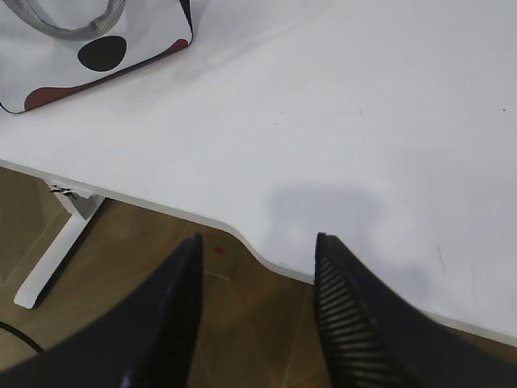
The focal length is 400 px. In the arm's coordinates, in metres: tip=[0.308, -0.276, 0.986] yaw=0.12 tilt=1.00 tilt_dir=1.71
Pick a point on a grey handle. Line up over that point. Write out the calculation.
Grey handle: pixel (99, 26)
Going straight down, the gripper lands at: (258, 363)
Offset right in the picture ≈ -0.158 m
Offset up in the picture ≈ 0.310 m
Picture right, in the arm's axes = (cos(yaw), sin(yaw)) = (cos(0.12), sin(0.12)) = (0.993, 0.120)
Picture up, in the arm's axes = (-sin(yaw), cos(yaw)) = (-0.120, 0.993)
Move = offset right × picture right + offset up × picture up = -0.158 × (0.993, 0.120) + 0.310 × (-0.120, 0.993) = (-0.194, 0.289) m
Goal = tip + move = (0.308, -0.276) + (-0.194, 0.289) = (0.114, 0.013) m
Distance to move = √((-0.194)² + 0.289²) = 0.348 m
Lined up before moving (within 0.02 m)? 0.348 ≥ 0.02, so no
